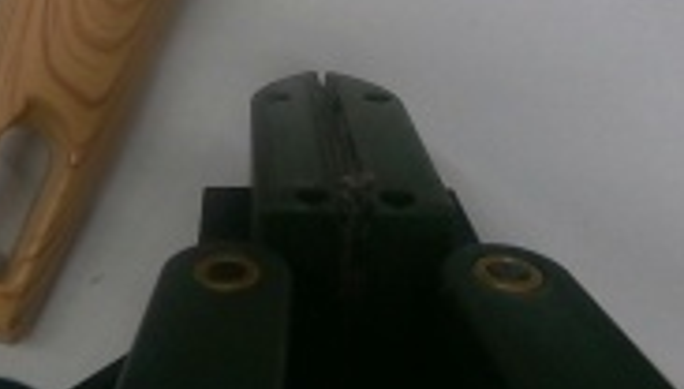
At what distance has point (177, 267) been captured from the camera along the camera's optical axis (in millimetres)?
74

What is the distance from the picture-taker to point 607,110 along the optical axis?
0.14m

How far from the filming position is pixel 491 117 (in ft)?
0.43

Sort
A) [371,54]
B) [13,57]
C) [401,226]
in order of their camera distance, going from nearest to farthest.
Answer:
[401,226] → [13,57] → [371,54]

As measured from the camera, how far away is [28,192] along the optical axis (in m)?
0.10

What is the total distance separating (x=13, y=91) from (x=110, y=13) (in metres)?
0.02

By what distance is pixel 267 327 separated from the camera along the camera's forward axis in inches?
2.62

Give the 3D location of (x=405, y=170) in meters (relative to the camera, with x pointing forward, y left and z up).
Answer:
(0.085, -0.006, 0.003)

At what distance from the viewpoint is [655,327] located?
5.05 inches

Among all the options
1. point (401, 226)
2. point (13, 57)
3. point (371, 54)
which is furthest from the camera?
point (371, 54)

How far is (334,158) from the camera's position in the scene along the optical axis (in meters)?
0.09

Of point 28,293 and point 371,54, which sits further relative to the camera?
point 371,54

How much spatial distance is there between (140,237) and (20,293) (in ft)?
0.06

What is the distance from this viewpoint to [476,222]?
0.13 metres

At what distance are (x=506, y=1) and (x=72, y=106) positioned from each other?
0.07 metres

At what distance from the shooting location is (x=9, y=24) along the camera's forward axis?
100mm

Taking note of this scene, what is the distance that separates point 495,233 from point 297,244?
0.06 m

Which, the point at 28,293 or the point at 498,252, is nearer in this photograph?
the point at 498,252

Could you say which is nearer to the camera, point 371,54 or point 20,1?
point 20,1

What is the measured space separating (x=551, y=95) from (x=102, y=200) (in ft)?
0.24

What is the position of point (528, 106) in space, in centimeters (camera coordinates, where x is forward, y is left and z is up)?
(13.3, -2.9, 1.4)

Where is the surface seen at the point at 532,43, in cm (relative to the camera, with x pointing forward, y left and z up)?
(13.6, -3.1, 2.5)
